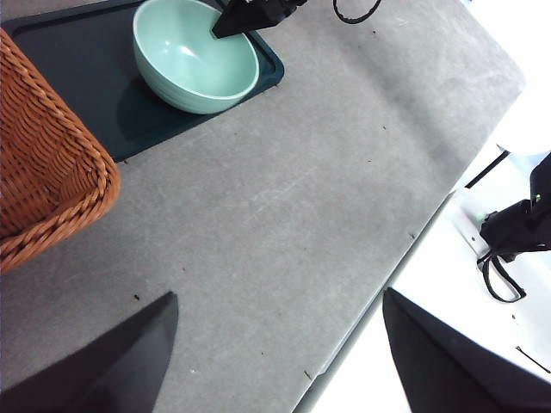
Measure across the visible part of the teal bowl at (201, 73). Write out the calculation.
Actual span ≈ 12.1 cm
Edges: (135, 56), (256, 56)
Span in the image = 256 - 135 = 121 px
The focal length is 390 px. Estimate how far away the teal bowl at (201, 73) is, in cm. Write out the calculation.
Distance = focal length · actual span / span in the image = 390 · 12.1 / 121 = 39.0 cm
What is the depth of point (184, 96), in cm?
35.8
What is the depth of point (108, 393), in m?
0.08
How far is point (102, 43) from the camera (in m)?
0.39
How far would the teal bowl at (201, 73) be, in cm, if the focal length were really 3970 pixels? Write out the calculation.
Distance = focal length · actual span / span in the image = 3970 · 12.1 / 121 = 397.0 cm
